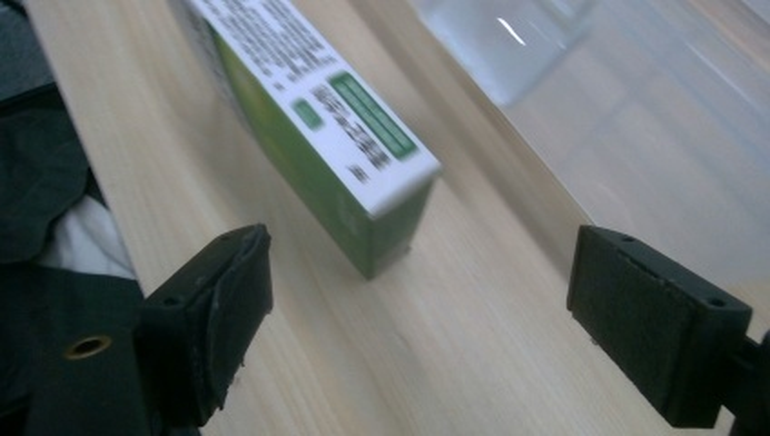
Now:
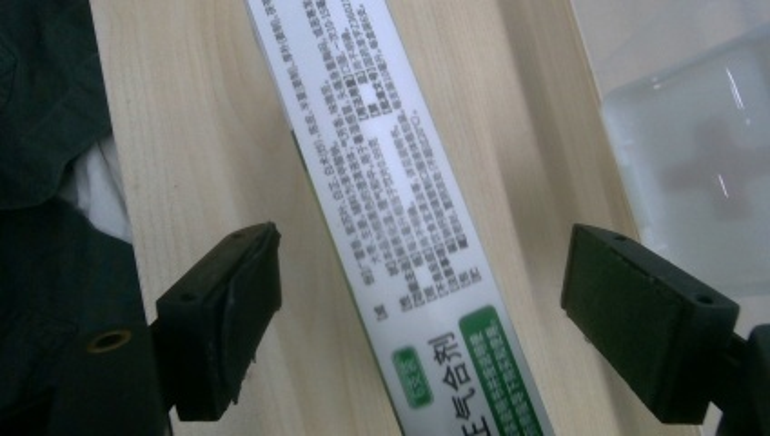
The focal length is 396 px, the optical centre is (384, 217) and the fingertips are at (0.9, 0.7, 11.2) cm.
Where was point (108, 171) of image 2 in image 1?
[85, 229]
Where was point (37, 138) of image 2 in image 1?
[18, 213]
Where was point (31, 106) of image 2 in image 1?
[11, 193]
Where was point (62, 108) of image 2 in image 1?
[38, 188]
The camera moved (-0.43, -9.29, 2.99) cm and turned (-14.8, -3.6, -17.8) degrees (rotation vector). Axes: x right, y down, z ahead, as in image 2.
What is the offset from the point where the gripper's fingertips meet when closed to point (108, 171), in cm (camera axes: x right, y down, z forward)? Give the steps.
In image 1: (85, 229)
Lens distortion: small
Without the rotation = (85, 229) rotated by (14.8, 3.6, 17.8) degrees = (133, 38)
Disparity in y = 38 - 171 = -133 px
Pixels from centre = 38 - 217 = -179 px
Depth = (focal length * move down - pixels from centre * move ahead) / disparity = (396 * (-9.29) - (-179) * 2.99) / (-133) = (-3678.84 - (-535.21)) / (-133) = -3143.63 / (-133) = 23.6 cm
Right of the camera: about -16.6 cm
Down from the camera: about -2.8 cm
Offset = (right, down, depth) - fingertips = (-16.6, -2.8, 23.6) - (0.9, 0.7, 11.2) = (-17.5, -3.5, 12.4) cm
Between the fingers? no
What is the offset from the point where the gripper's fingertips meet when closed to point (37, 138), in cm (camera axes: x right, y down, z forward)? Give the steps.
In image 1: (18, 213)
Lens distortion: small
Without the rotation = (18, 213) rotated by (14.8, 3.6, 17.8) degrees = (72, 0)
Disparity in y = 0 - 138 = -138 px
Pixels from centre = 0 - 217 = -217 px
Depth = (focal length * move down - pixels from centre * move ahead) / disparity = (396 * (-9.29) - (-217) * 2.99) / (-138) = (-3678.84 - (-648.83)) / (-138) = -3030.01 / (-138) = 22.0 cm
Right of the camera: about -19.5 cm
Down from the camera: about -4.4 cm
Offset = (right, down, depth) - fingertips = (-19.5, -4.4, 22.0) - (0.9, 0.7, 11.2) = (-20.4, -5.1, 10.8) cm
Between the fingers? no
